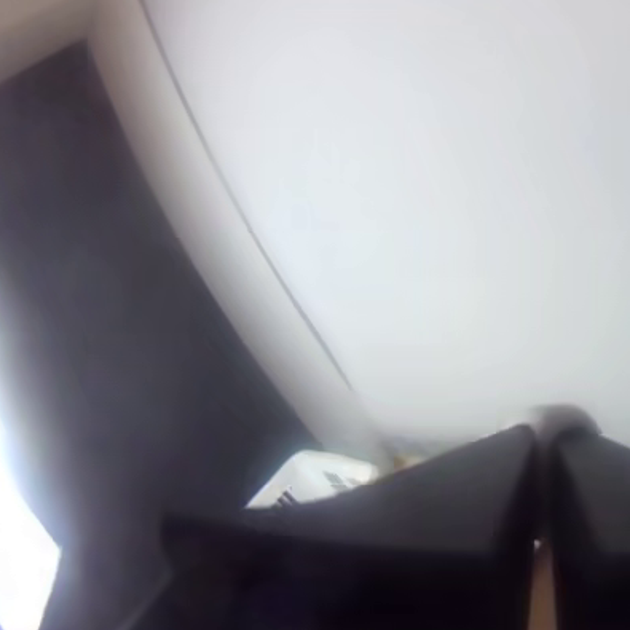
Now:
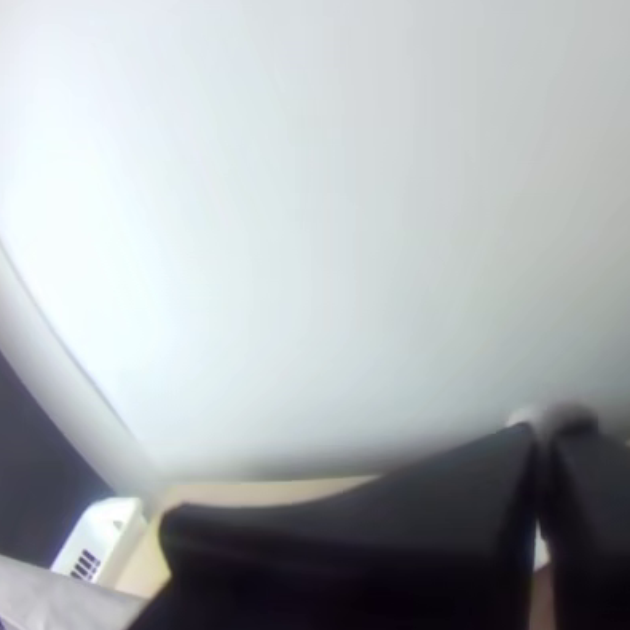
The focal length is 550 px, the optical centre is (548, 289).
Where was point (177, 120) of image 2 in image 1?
[511, 162]
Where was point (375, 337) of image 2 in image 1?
out of view
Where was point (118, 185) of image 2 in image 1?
[416, 197]
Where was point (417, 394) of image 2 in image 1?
out of view
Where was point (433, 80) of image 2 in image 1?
out of view
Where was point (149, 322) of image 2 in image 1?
[419, 318]
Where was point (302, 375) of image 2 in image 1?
[585, 399]
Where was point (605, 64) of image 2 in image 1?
out of view
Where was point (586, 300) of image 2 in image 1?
out of view
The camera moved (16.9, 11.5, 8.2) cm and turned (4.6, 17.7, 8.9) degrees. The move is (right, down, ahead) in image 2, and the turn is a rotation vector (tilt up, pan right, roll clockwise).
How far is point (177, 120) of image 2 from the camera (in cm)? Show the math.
Same point in image 1: (511, 162)
Lens distortion: too large to triangulate
Depth by eye ≈ 48.4 cm
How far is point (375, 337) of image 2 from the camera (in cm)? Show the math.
Same point in image 1: out of view, so can't triangulate
Depth by eye ≈ 59.9 cm
